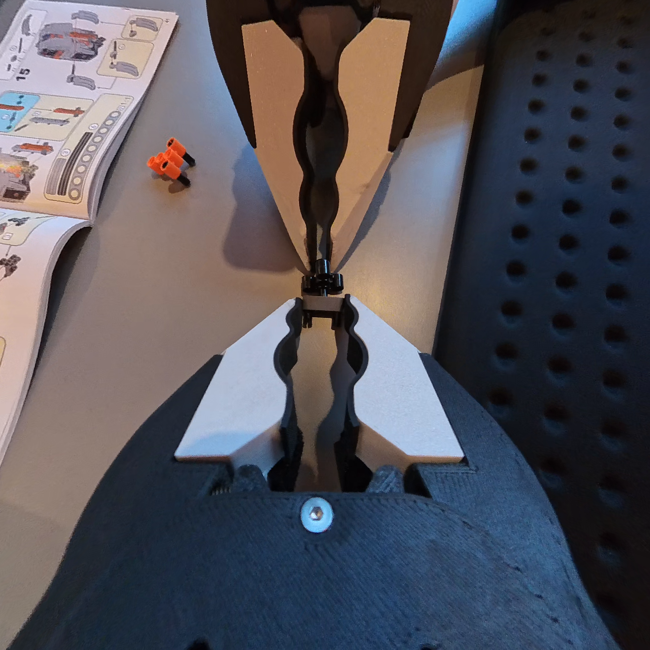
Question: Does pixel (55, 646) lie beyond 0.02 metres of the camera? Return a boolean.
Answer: true

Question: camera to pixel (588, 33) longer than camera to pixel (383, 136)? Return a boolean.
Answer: true

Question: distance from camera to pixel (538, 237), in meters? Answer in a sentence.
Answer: Pixel (538, 237) sits 0.141 metres from the camera.

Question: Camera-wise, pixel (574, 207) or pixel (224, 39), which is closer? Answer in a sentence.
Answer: Depth-wise, of pixel (574, 207) and pixel (224, 39), the nearer is pixel (224, 39).

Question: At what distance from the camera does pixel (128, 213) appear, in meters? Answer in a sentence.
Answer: From the look of it, pixel (128, 213) is 0.172 metres from the camera.

